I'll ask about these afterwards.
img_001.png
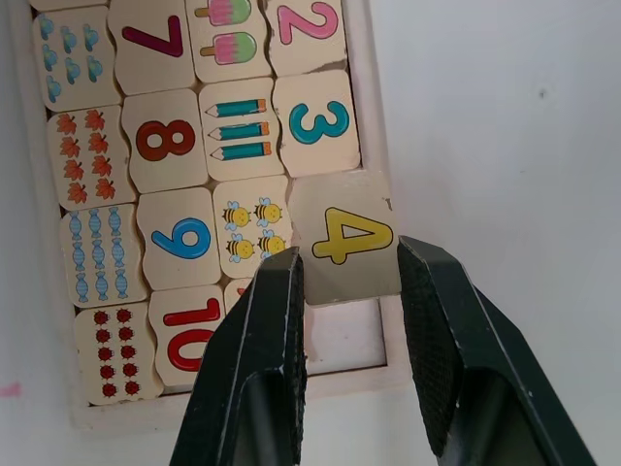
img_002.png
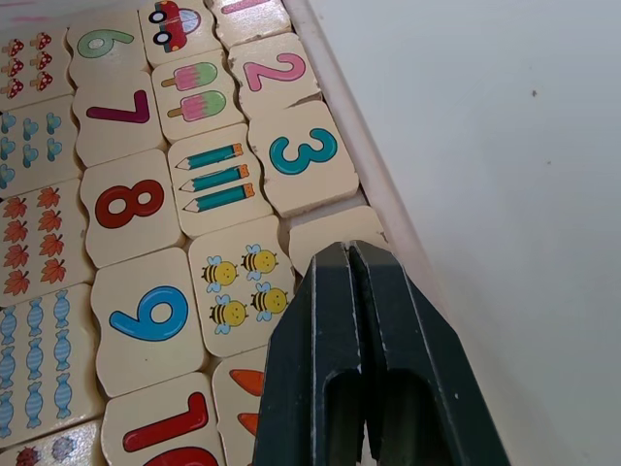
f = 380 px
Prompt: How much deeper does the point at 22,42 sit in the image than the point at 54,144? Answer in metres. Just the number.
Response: 0.020

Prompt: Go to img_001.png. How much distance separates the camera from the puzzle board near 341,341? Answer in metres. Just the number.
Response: 0.142

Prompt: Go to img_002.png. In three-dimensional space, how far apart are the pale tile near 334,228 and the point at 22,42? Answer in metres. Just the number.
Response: 0.146

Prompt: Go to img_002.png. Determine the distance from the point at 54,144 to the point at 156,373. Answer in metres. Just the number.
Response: 0.086

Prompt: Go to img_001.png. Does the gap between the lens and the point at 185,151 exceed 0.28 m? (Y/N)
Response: N

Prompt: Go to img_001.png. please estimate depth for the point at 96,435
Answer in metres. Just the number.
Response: 0.146

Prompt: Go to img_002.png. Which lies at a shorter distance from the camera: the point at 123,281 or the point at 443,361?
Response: point at 443,361

